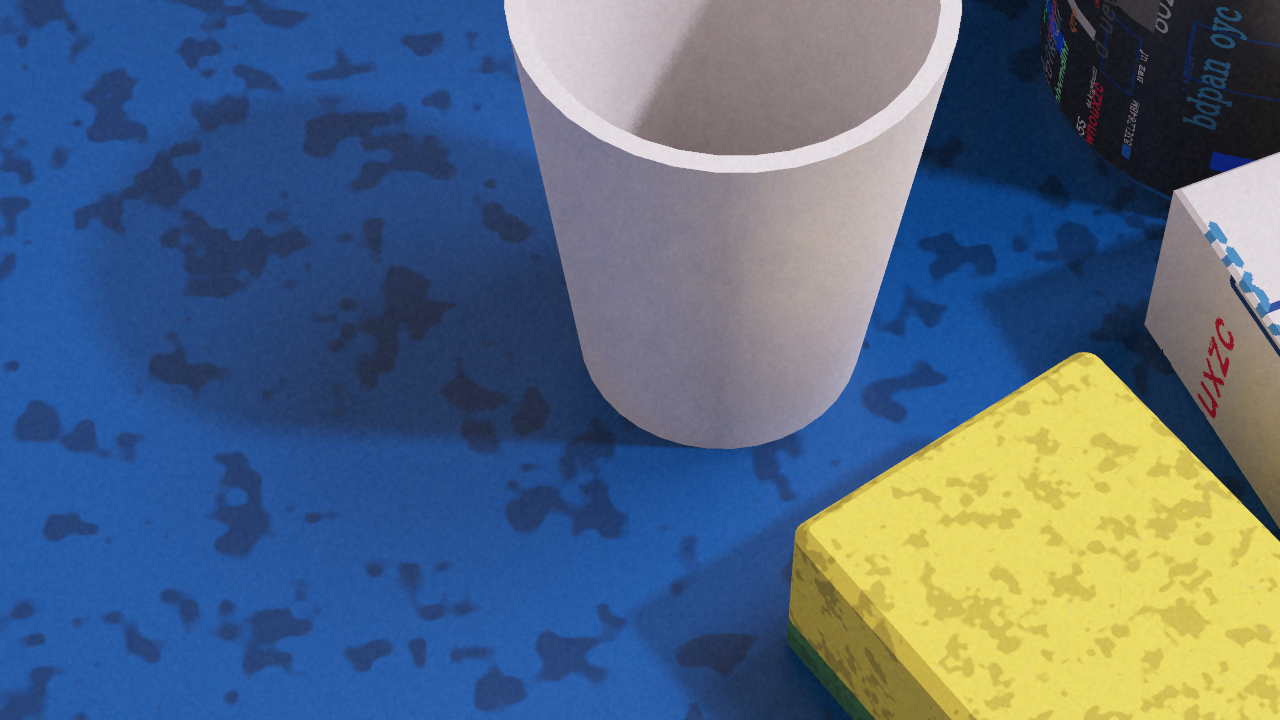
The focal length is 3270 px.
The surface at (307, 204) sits 55 centimeters from the camera.
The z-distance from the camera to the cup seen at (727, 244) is 46 centimeters.
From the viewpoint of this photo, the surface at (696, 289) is 48 centimeters away.
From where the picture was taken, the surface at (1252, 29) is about 50 centimeters away.
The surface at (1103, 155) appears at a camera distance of 55 centimeters.
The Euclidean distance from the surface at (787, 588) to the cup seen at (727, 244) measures 7 centimeters.
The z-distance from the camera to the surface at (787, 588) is 50 centimeters.
